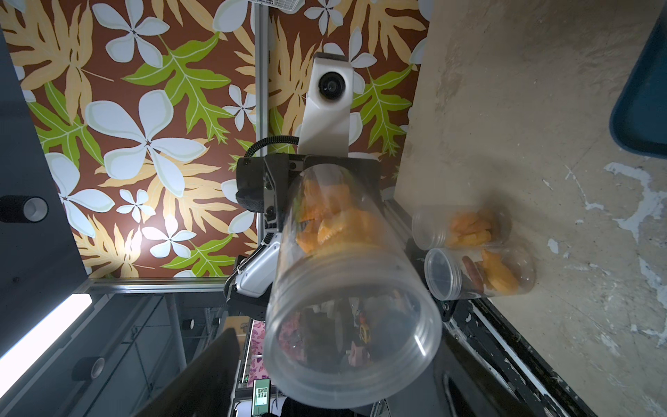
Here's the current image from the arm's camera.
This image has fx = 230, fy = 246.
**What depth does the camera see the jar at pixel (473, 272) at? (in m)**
Approximately 0.314 metres.

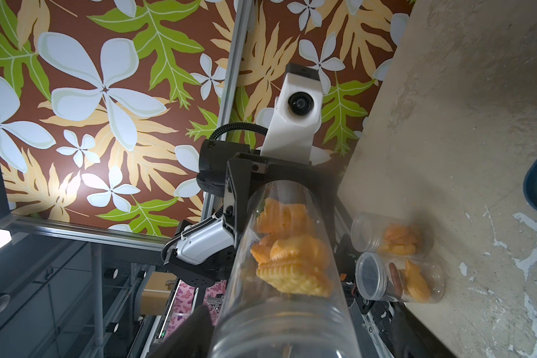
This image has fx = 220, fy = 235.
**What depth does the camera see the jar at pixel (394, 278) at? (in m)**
Approximately 0.337 metres.

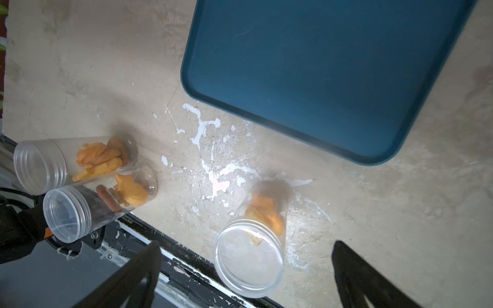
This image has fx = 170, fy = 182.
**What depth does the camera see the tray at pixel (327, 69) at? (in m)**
Approximately 0.220 metres.

